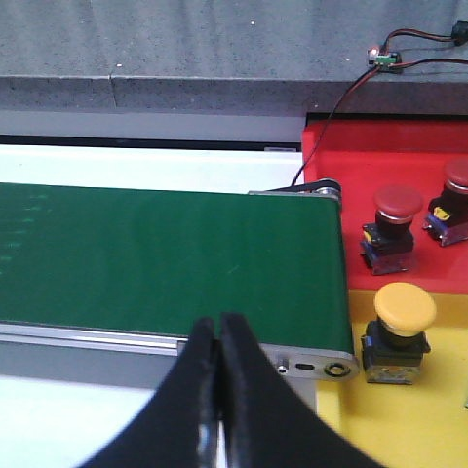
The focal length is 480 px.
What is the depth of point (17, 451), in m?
0.33
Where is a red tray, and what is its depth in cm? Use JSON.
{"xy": [366, 155], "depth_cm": 57.0}
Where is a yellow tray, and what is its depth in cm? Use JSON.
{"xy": [409, 426], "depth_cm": 33.1}
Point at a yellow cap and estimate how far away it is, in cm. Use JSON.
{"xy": [405, 306], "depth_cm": 31.2}
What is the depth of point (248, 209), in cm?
40.6
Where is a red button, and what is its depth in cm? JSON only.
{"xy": [396, 200], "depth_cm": 39.1}
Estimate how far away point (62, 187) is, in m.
0.44
